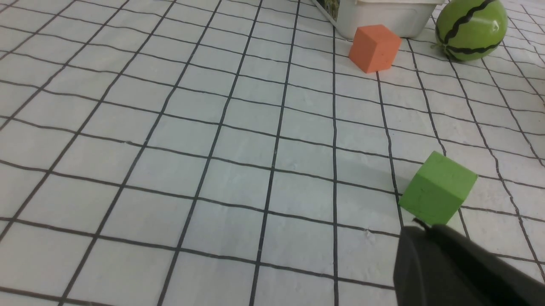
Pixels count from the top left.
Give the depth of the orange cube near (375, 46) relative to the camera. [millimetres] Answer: about 379 mm
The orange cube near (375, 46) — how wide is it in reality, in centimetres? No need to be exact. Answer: about 5 cm
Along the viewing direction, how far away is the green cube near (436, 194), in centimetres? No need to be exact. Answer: about 26 cm
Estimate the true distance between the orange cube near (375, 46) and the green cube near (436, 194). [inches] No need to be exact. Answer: about 7 in
